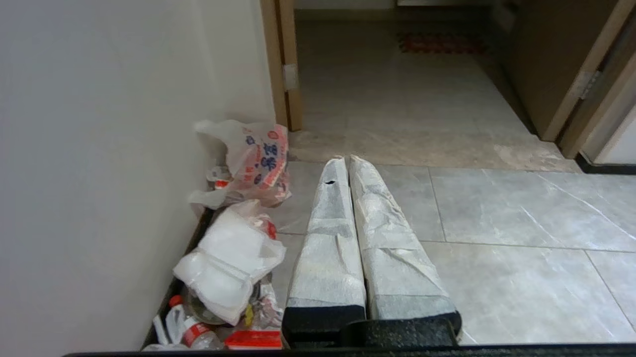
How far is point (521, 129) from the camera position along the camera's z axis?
1.444m

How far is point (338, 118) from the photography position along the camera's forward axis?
5.061 ft

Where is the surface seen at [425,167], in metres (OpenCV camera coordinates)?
(0.416, -0.064, 1.266)

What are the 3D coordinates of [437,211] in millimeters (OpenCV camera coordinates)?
(400, 96, 1092)

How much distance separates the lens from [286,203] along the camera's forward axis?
1.139 meters

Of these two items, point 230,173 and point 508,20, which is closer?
point 230,173

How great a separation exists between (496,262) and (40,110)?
1091 mm

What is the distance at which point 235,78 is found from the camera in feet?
3.560

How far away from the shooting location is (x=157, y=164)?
30.54 inches

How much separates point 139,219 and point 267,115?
24.05 inches

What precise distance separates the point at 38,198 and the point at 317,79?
1.575 m

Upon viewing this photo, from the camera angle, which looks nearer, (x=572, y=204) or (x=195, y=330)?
(x=195, y=330)

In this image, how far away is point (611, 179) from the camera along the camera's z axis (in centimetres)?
118.7

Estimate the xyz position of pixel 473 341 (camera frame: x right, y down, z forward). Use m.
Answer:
(0.375, 0.384, 0.782)

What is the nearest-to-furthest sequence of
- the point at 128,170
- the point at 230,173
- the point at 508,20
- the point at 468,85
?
the point at 128,170, the point at 230,173, the point at 468,85, the point at 508,20

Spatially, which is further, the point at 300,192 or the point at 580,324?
the point at 300,192

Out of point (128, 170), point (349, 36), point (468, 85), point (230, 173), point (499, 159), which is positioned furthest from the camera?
point (349, 36)

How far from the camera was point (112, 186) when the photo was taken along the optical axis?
0.626 metres

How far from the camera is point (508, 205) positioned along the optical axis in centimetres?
110.8

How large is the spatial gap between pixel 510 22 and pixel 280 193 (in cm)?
195.2

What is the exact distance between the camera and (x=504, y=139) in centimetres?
138.9

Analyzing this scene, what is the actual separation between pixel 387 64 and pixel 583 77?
41.59 inches

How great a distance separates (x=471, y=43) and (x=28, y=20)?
7.990 ft
